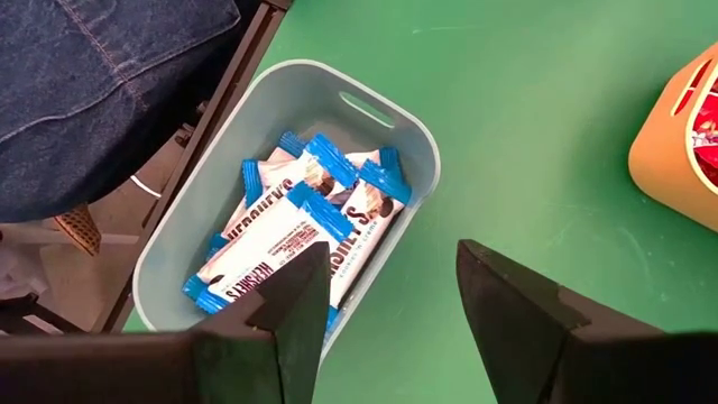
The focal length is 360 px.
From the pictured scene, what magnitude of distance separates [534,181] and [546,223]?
27 mm

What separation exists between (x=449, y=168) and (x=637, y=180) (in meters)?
0.106

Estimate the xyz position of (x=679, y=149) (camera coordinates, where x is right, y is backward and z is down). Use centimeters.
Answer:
(14.7, -16.5, -2.4)

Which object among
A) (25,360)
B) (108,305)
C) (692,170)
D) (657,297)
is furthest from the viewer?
(108,305)

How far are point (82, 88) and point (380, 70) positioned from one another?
198mm

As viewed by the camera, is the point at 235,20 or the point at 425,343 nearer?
the point at 425,343

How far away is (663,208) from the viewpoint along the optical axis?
0.216 metres

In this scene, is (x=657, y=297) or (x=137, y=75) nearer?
(x=657, y=297)

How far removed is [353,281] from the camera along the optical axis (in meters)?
0.213

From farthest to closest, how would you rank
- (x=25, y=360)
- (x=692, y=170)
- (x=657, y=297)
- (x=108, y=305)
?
(x=108, y=305) > (x=657, y=297) > (x=692, y=170) > (x=25, y=360)

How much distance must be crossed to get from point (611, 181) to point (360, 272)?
0.533 ft

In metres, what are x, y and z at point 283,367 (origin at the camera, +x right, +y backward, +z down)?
(-0.013, -0.063, 0.029)

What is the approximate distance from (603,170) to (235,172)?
0.721ft

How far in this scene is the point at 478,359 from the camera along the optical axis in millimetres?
218

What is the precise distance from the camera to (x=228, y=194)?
211 millimetres

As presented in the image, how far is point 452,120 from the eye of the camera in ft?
0.763

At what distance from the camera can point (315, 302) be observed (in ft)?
0.280

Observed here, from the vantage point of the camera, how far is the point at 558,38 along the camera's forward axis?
0.758ft

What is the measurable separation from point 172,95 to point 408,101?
171 millimetres

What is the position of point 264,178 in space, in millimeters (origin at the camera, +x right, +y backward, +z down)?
(-53, -207, -13)

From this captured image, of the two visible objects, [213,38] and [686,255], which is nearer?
[686,255]

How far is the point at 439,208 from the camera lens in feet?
0.748

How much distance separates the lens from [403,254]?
22.7cm
